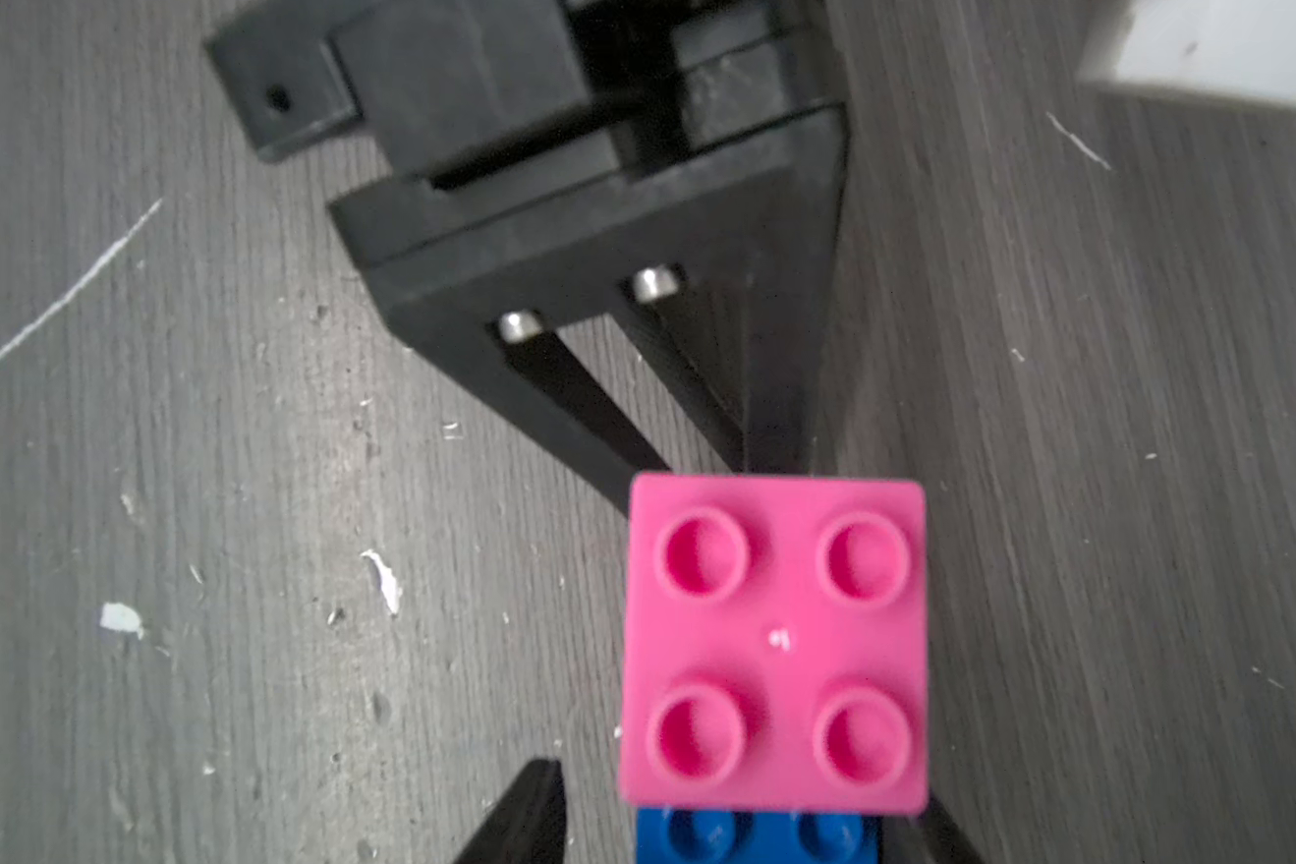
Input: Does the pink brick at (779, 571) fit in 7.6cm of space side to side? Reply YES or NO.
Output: YES
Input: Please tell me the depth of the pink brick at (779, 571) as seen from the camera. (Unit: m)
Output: 0.070m
